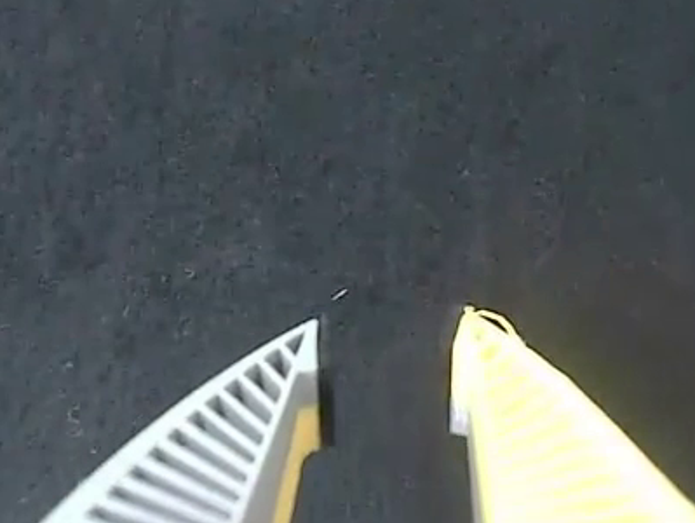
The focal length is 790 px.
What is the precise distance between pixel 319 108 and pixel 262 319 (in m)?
0.06

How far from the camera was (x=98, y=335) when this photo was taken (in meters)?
0.19

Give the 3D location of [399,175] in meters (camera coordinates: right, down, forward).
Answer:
(0.013, -0.021, 0.191)

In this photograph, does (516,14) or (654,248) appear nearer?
(654,248)

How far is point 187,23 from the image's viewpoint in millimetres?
212

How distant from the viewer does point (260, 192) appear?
7.62 inches

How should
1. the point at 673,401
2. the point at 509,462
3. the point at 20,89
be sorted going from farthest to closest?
1. the point at 20,89
2. the point at 673,401
3. the point at 509,462

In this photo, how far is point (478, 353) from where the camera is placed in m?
0.12

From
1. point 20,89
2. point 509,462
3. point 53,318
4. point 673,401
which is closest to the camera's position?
point 509,462

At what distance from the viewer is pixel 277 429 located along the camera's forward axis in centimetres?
10.3

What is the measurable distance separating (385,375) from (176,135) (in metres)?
0.08

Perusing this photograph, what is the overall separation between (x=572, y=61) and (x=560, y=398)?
114 millimetres

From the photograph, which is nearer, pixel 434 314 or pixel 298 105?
pixel 434 314

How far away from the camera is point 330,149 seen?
19.5cm

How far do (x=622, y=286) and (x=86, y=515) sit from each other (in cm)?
12.8

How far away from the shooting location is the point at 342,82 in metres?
0.20

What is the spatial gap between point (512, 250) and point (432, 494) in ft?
0.18

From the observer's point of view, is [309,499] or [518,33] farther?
[518,33]

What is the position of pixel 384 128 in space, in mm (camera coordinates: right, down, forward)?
(9, -33, 195)

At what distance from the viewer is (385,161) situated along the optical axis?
0.19 metres

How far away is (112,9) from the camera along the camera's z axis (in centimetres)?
21.6

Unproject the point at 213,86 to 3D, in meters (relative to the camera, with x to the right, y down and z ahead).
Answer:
(-0.035, -0.045, 0.204)

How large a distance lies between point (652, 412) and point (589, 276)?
0.03 m
